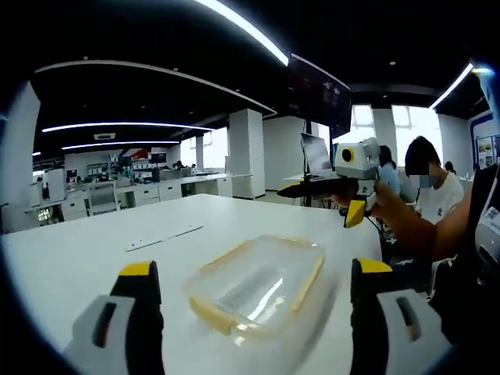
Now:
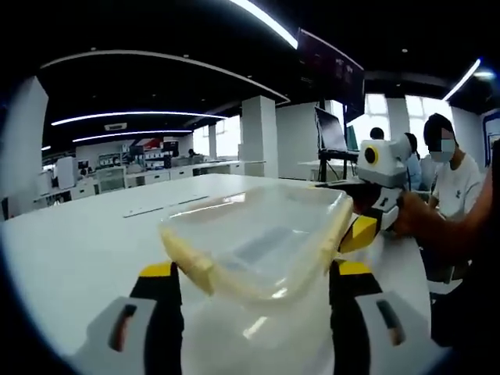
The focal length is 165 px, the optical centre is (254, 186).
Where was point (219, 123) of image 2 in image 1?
[207, 134]
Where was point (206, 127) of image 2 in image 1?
[193, 139]
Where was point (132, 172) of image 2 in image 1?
[121, 186]
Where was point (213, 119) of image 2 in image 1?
[200, 131]
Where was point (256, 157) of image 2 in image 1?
[243, 170]
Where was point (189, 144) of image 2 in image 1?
[176, 156]
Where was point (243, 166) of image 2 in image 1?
[230, 180]
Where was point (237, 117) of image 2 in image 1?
[225, 129]
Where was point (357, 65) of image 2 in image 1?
[344, 85]
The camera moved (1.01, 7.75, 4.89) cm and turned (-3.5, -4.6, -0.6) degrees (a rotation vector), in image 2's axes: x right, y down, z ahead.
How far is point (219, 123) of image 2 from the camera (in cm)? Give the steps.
In image 1: (207, 134)
Lens distortion: too large to triangulate
Depth by eye ≈ 578.8 cm
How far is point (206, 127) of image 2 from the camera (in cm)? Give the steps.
In image 1: (193, 139)
Lens distortion: small
Without the rotation = (193, 139) rotated by (3.5, 4.6, 0.6) degrees = (207, 129)
Shift in y = 129 − 127 = 2 px, too small to triangulate
Depth by eye ≈ 589.2 cm
